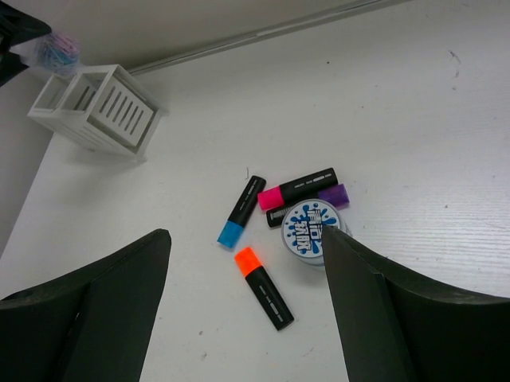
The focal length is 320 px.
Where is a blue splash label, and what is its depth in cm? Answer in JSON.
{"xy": [304, 222], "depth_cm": 32.1}
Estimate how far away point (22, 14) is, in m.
0.36
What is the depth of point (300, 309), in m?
0.36
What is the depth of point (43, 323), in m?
0.06
